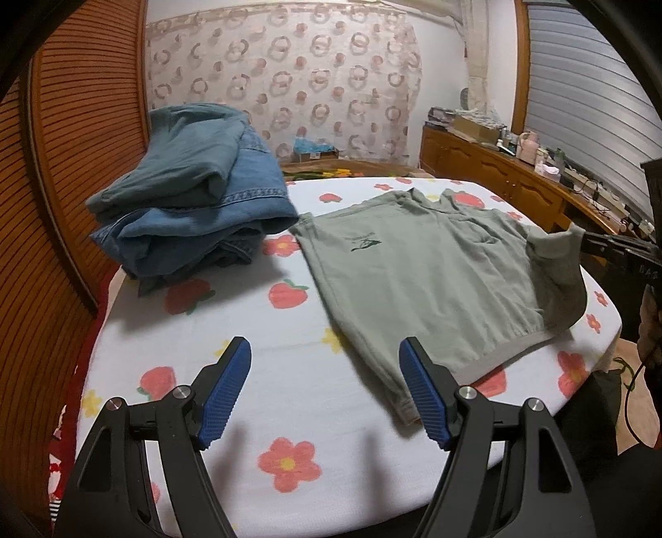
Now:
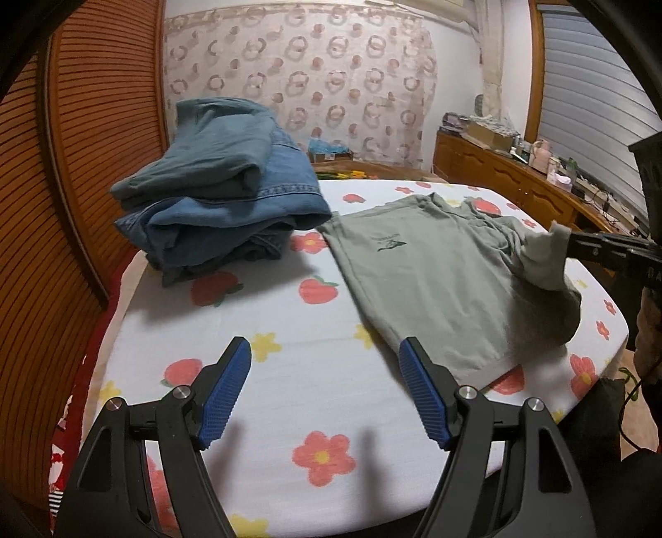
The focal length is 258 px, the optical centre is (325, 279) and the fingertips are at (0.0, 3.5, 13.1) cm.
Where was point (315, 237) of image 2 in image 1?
[288, 239]
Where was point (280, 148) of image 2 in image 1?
[248, 152]
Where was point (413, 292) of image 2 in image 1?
[385, 293]
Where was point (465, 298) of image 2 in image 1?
[441, 297]
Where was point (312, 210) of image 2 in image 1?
[277, 214]
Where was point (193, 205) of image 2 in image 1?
[160, 216]
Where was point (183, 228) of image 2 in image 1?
[153, 238]
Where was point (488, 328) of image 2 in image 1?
[467, 327]
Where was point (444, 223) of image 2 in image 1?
[423, 219]
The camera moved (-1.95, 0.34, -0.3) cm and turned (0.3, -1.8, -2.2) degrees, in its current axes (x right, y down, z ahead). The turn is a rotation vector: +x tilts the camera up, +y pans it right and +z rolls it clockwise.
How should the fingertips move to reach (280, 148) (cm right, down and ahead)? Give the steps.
Match in image 1: (248, 152)
Lens distortion: too large to triangulate
Estimated depth ≈ 23.3 cm
Right of the camera ≈ -4.5 cm
Down from the camera ≈ -13.2 cm
From the fingertips = (right, down, depth) - fingertips = (-4.5, -13.2, 23.3) - (0.0, 3.5, 13.1) = (-4.5, -16.7, 10.2) cm
Between the fingers? no
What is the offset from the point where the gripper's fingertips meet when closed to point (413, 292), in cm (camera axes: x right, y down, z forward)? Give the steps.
Match in image 1: (385, 293)
Lens distortion: too large to triangulate
Estimated depth ≈ 21.7 cm
Right of the camera ≈ 7.7 cm
Down from the camera ≈ 1.1 cm
From the fingertips = (right, down, depth) - fingertips = (7.7, 1.1, 21.7) - (0.0, 3.5, 13.1) = (7.7, -2.4, 8.6) cm
Between the fingers? no
